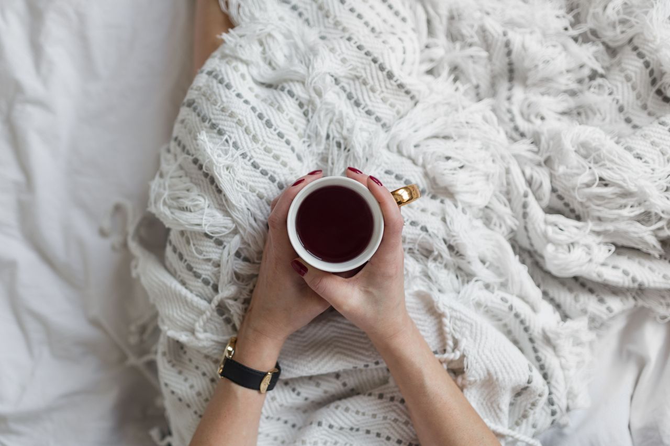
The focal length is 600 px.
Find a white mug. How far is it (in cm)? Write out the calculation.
Location: (376, 212)
Endpoints: (291, 244), (417, 190)
Size in the image = sqrt((417 - 291)**2 + (244 - 190)**2) = 137 px
Real size ~ 11.4 cm
Depth = focal length * real size / size in the image = 600 * 11.4 / 137 = 49.9 cm
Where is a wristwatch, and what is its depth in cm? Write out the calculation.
Location: (246, 372)
Endpoints: (221, 359), (274, 386)
Size in the image = sqrt((274 - 221)**2 + (386 - 359)**2) = 59 px
Real size ~ 5.7 cm
Depth = focal length * real size / size in the image = 600 * 5.7 / 59 = 58.0 cm
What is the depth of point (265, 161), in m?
0.567
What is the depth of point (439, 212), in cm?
59.9
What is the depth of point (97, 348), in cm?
71.1
